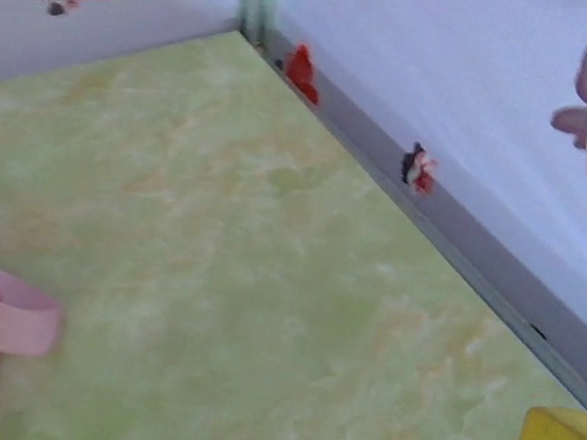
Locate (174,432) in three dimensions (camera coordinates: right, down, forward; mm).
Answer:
(-61, 109, 259)

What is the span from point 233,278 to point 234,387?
7.2 cm

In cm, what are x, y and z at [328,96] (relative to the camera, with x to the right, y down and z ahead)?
(3.3, -12.0, 51.8)

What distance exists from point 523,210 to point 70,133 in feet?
1.112

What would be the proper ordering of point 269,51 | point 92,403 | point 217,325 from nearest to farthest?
point 92,403
point 217,325
point 269,51

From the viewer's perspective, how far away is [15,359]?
0.271 meters

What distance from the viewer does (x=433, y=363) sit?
1.012 feet

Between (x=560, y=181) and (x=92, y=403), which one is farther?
(x=560, y=181)

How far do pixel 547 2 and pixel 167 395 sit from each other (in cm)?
30.5

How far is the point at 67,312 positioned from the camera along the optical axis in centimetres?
29.5

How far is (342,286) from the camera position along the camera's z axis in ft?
1.100

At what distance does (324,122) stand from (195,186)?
13.2 centimetres

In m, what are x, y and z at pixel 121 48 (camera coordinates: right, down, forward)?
(-0.168, -0.166, 0.497)

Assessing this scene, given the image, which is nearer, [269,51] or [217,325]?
[217,325]

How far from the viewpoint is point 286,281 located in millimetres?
332

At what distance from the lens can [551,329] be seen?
0.381 metres

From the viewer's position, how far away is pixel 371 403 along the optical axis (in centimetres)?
28.6

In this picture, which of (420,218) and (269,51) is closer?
(420,218)

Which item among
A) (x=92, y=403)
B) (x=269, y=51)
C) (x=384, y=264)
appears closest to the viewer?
(x=92, y=403)

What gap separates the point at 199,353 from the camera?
290 millimetres

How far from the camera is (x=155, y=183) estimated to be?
14.67 inches

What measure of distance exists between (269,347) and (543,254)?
0.203 m

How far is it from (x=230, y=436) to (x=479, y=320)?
0.171m
